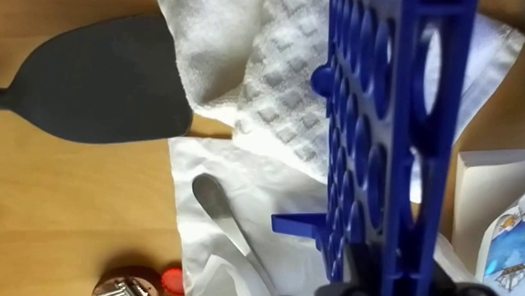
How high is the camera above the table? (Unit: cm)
It's 36.6 centimetres up.
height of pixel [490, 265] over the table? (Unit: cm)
Its height is 3.0 centimetres.
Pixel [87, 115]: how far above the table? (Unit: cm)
Its height is 2.6 centimetres.
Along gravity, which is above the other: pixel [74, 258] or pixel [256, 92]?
It's pixel [256, 92].
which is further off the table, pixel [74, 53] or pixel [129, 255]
It's pixel [74, 53].
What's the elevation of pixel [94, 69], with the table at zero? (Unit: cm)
Its height is 2.1 centimetres.
